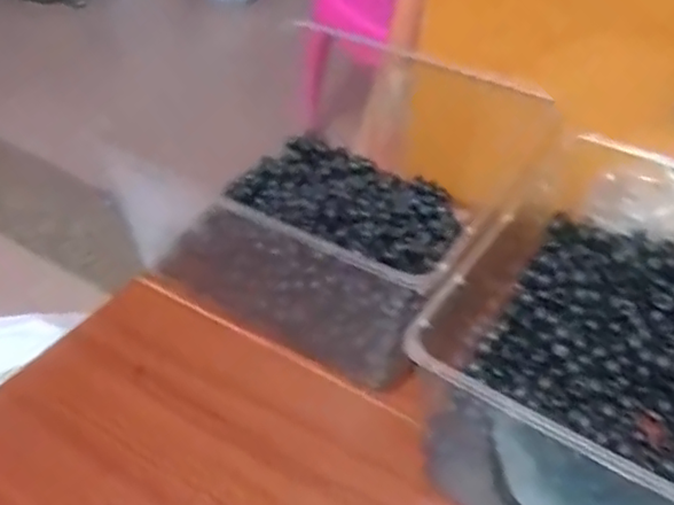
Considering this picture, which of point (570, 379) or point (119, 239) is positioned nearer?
point (570, 379)

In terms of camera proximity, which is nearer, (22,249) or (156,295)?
(156,295)

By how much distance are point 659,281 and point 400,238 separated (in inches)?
8.42

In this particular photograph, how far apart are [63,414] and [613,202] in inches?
19.74

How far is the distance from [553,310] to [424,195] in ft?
0.659

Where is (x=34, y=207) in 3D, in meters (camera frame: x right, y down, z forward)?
(-0.645, -0.097, 1.424)

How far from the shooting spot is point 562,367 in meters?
0.506

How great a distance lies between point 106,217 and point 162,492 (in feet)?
3.742

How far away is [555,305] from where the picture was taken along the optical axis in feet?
1.733

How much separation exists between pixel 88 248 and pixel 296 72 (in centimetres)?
65.8

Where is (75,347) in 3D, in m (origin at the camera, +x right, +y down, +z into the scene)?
(-0.204, 0.074, 0.520)

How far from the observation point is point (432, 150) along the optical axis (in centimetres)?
69.0

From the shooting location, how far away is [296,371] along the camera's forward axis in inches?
22.89

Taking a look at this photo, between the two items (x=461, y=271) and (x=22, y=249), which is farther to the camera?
(x=22, y=249)

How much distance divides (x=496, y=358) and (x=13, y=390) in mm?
358

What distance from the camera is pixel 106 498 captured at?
0.443 m

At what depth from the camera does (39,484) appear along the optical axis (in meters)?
0.447

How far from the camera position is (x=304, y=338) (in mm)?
521

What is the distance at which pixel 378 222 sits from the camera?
0.598 metres

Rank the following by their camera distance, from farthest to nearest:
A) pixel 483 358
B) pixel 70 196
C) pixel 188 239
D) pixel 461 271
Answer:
pixel 70 196 → pixel 188 239 → pixel 483 358 → pixel 461 271

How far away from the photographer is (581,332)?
516mm

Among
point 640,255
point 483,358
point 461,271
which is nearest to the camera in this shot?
point 461,271

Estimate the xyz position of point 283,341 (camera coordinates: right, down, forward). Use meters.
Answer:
(-0.042, 0.070, 0.527)
